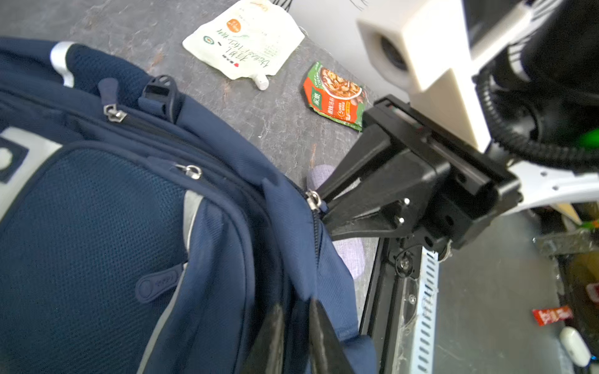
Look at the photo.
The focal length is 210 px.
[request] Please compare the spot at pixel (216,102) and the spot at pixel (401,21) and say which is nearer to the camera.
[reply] spot at pixel (401,21)
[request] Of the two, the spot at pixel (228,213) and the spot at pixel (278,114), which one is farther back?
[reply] spot at pixel (278,114)
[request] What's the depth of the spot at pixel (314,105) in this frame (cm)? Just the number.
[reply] 39.5
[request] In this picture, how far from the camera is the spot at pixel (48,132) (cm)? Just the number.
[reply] 13.9
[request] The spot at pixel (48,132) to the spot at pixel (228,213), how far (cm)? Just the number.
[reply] 14.0
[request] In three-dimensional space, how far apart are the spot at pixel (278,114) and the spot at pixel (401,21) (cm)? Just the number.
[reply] 30.7
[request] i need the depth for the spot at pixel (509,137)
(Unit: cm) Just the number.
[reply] 11.3
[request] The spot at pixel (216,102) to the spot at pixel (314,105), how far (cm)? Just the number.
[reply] 17.6
